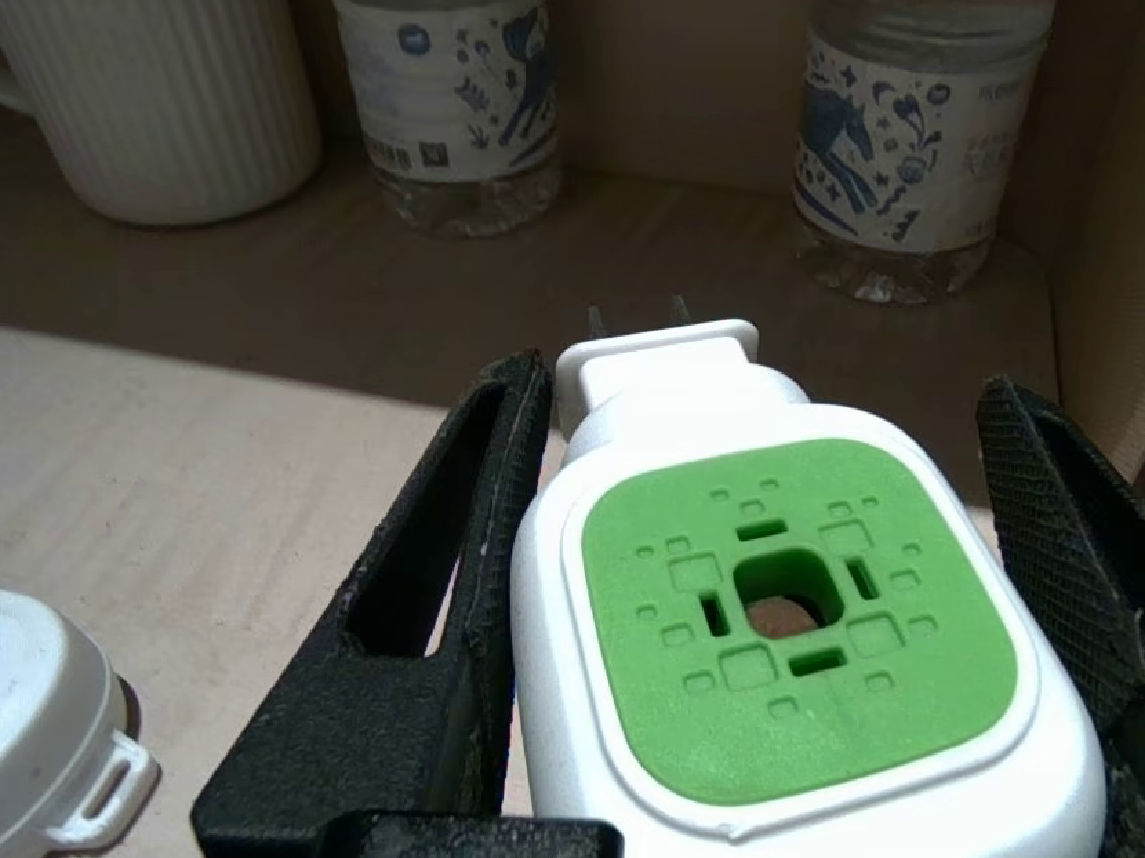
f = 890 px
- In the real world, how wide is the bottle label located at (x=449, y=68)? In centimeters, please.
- 6.7 cm
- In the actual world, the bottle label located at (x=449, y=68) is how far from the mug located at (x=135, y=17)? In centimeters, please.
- 10.2 cm
